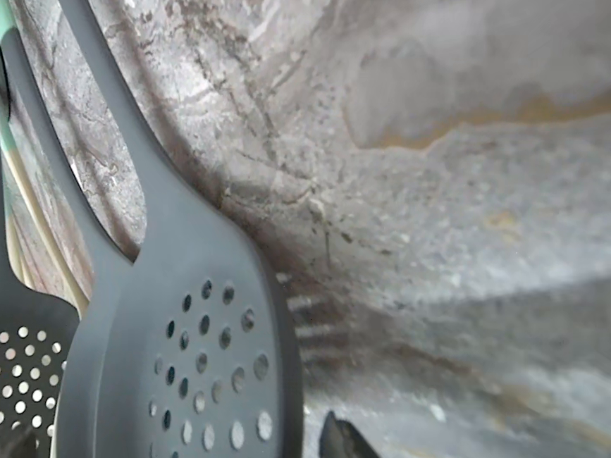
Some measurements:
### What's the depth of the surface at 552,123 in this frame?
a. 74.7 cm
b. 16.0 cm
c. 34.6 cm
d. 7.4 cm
d

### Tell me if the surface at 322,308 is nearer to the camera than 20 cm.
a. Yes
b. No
a

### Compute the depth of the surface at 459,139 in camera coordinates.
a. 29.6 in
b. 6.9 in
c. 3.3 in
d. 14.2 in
c

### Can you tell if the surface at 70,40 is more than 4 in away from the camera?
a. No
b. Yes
b

